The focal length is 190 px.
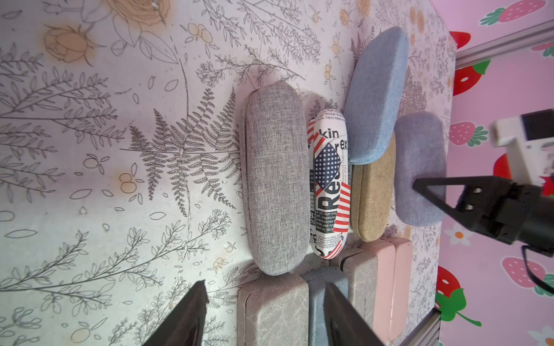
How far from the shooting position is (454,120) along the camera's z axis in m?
0.582

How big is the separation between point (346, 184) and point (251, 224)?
122 mm

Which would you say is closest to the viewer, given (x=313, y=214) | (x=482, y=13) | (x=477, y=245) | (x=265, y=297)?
(x=265, y=297)

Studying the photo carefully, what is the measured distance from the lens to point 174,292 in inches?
6.16

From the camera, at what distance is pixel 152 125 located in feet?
0.462

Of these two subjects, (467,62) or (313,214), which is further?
(467,62)

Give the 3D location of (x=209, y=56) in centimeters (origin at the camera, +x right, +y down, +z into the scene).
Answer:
(-5.0, -9.6, 16.0)

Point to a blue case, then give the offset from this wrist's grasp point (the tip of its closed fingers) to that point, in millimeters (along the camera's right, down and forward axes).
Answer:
[374, 96], offset (121, -140, 128)

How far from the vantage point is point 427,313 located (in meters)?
0.530

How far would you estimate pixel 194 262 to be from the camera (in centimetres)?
16.4

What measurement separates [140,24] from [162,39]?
0.014 metres

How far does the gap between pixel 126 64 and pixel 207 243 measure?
0.137m

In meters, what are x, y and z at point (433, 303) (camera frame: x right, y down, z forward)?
(0.473, 0.336, 0.557)

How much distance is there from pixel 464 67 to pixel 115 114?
2.755 ft

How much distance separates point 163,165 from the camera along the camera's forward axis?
0.481 feet

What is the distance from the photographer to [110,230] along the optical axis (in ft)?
0.430

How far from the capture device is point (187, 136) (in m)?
0.155

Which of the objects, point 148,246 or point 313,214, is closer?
point 148,246
